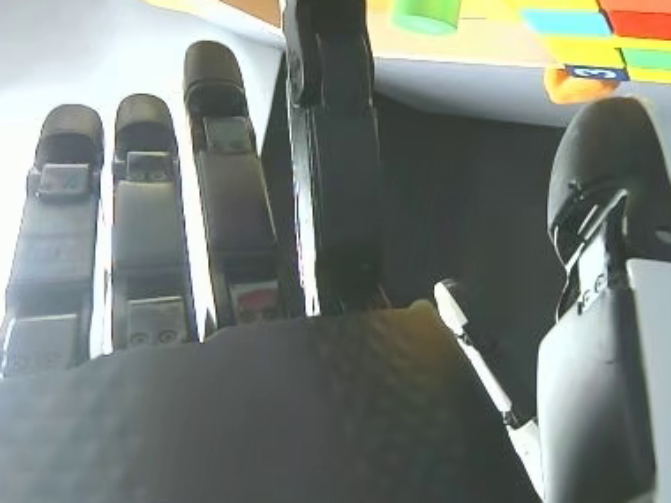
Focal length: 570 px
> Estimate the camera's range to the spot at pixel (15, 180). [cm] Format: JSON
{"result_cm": 42.7}
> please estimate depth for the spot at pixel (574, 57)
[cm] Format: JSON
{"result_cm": 24.0}
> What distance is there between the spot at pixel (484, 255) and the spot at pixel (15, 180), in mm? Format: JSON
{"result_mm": 527}
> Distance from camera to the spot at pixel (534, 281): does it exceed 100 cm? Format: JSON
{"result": false}
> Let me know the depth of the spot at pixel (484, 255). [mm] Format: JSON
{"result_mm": 726}
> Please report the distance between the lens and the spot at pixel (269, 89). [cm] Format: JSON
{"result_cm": 55.0}
